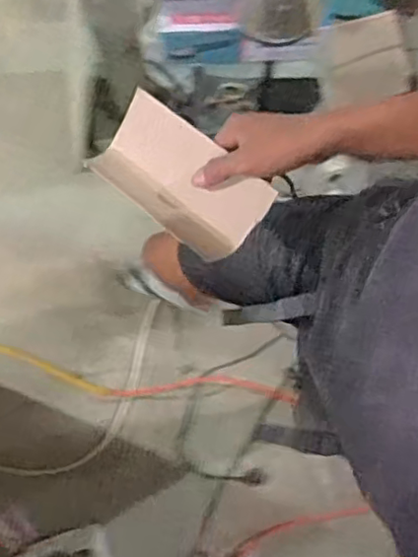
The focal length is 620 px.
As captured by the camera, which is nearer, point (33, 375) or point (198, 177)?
point (198, 177)

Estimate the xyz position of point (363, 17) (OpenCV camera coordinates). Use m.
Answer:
(0.417, -0.706, 1.625)

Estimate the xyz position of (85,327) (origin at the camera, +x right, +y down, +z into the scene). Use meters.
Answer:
(-0.315, 0.124, 1.582)

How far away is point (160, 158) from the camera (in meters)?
0.62

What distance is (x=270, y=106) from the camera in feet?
4.10

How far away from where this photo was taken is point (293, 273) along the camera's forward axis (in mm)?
752

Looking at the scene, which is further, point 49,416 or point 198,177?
point 49,416

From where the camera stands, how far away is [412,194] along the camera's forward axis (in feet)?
1.97

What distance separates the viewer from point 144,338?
5.229 ft

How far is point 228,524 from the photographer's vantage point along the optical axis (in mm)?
1602

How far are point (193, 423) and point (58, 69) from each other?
1.04 meters

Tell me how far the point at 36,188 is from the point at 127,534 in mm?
906

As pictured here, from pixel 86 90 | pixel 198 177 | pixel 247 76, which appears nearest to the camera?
pixel 198 177

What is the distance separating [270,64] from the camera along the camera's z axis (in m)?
1.15

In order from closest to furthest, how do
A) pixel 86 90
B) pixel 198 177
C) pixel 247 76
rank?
1. pixel 198 177
2. pixel 247 76
3. pixel 86 90

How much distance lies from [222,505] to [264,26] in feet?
3.82

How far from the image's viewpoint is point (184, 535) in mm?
1591

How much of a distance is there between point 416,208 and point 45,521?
1426mm

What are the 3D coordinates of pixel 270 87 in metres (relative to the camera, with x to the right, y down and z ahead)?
(0.122, -0.378, 1.197)

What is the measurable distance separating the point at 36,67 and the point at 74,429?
997 millimetres

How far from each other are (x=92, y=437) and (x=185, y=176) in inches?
44.66

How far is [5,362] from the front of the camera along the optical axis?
155.4 centimetres
